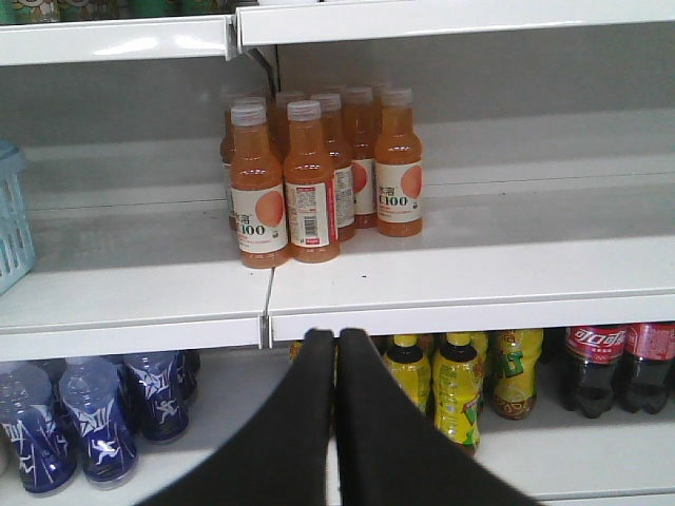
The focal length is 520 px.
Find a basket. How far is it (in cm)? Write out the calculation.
Location: (17, 252)
Endpoints: (17, 150), (17, 280)
Apparent span = 280 - 150 = 130 px
True span ≈ 16.2 cm
Distance = focal length × true span / apparent span = 520 × 16.2 / 130 = 64.8 cm
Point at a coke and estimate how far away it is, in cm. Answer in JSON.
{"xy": [594, 347], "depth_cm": 74.7}
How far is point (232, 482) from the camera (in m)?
0.062
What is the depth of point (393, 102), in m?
0.670
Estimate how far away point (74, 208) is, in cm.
86.8
